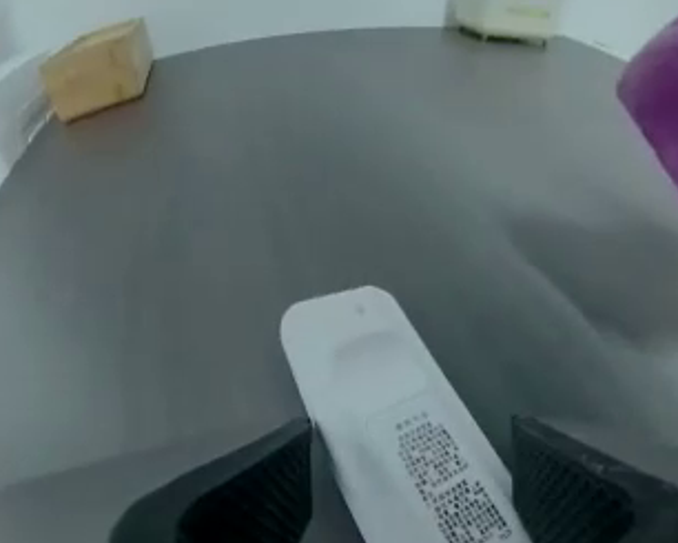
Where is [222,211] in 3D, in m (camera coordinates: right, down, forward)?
(-0.073, -0.037, 0.208)

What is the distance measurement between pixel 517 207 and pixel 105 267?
255 mm

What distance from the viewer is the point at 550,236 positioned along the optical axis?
0.17m

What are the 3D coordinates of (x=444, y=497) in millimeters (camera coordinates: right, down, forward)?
(29, 70, 88)

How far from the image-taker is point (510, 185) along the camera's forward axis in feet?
0.68

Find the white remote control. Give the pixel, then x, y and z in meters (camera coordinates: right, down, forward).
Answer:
(395,442), at (0.015, 0.051, 0.092)

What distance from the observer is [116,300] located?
0.550 feet

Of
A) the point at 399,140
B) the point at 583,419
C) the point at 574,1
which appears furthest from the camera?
the point at 574,1

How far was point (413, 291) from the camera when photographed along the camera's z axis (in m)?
0.15

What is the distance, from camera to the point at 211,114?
319mm

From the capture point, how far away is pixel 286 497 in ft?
0.25

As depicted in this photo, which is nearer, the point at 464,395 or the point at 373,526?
the point at 373,526

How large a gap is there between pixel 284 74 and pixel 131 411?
0.41 m

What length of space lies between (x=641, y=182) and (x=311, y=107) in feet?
1.03

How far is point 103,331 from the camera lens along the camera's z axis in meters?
0.16

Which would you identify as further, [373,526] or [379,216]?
[379,216]

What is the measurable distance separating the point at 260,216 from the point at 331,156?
0.08 metres

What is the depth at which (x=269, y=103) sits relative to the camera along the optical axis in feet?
1.07
